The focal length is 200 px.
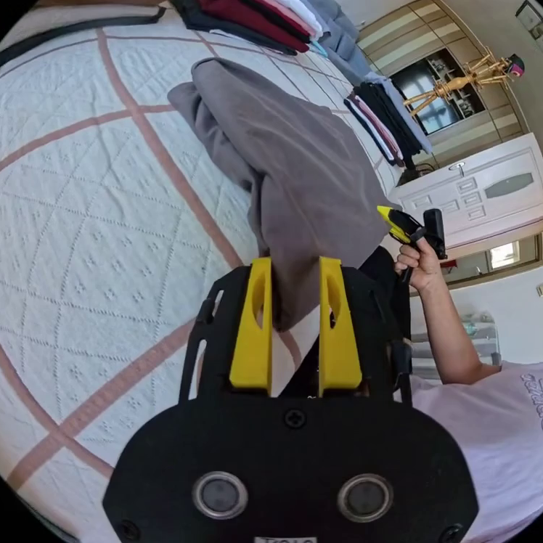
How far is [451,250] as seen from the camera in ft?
6.329

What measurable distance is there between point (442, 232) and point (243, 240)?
418 millimetres

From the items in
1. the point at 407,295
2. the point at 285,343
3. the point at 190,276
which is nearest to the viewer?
the point at 190,276

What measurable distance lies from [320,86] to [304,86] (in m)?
0.139

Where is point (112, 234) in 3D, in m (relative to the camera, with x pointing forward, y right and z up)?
(0.118, -0.114, 0.025)

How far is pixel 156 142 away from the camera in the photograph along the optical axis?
14.8 centimetres

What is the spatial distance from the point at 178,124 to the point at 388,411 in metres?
0.260

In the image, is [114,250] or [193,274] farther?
[193,274]

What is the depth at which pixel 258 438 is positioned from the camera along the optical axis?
0.144 feet

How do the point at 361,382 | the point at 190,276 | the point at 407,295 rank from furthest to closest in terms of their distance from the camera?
the point at 407,295, the point at 190,276, the point at 361,382

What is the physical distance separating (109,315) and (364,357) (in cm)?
14.7

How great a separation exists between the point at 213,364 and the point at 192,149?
7.50 inches

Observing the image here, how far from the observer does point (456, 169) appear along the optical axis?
1.495 metres

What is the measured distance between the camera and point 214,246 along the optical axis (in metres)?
0.166

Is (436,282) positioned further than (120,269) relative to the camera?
Yes

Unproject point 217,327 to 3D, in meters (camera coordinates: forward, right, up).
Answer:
(0.082, -0.023, -0.023)

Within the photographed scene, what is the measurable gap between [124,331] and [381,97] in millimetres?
884

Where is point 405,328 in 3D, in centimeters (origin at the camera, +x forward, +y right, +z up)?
(45.5, 35.3, -15.6)

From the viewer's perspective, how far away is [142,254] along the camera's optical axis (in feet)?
0.427

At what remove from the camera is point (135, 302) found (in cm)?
12.1

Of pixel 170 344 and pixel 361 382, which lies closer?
pixel 361 382

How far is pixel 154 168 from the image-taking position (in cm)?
14.4

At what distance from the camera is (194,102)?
0.156 metres
